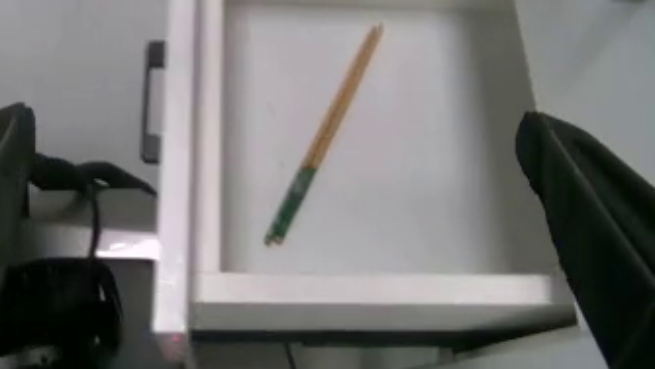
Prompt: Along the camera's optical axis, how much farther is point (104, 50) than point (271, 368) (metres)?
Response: 0.326 metres

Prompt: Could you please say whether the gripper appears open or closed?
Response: It appears open.

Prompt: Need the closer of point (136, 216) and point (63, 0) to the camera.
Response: point (136, 216)

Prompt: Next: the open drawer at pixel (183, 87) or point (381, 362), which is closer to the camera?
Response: the open drawer at pixel (183, 87)

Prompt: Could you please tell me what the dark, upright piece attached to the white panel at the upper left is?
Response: It is a black drawer handle.

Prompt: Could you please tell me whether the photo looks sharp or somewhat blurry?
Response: Somewhat blurry.

